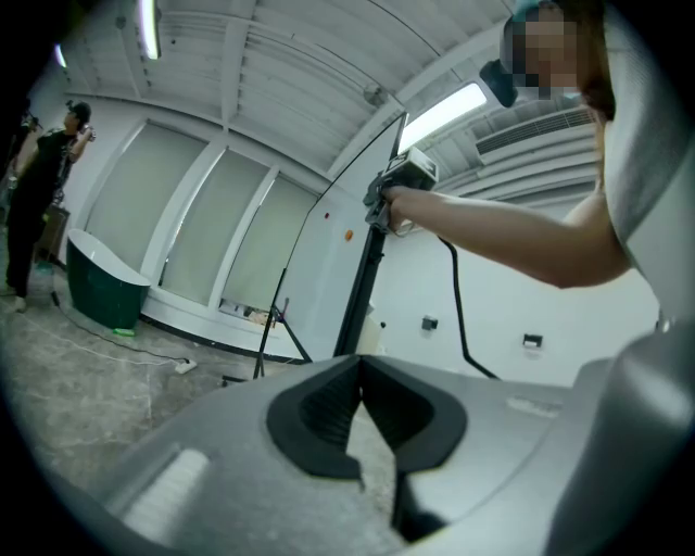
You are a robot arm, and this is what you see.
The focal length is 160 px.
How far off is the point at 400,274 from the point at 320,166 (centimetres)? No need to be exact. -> About 187 cm, straight-line.
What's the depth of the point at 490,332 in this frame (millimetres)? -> About 1167 mm from the camera.
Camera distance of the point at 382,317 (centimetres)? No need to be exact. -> 232 cm or so.
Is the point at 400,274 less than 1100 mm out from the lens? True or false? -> false
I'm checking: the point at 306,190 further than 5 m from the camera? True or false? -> false
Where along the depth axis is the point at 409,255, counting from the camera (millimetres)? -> It's roughly 2323 mm from the lens.
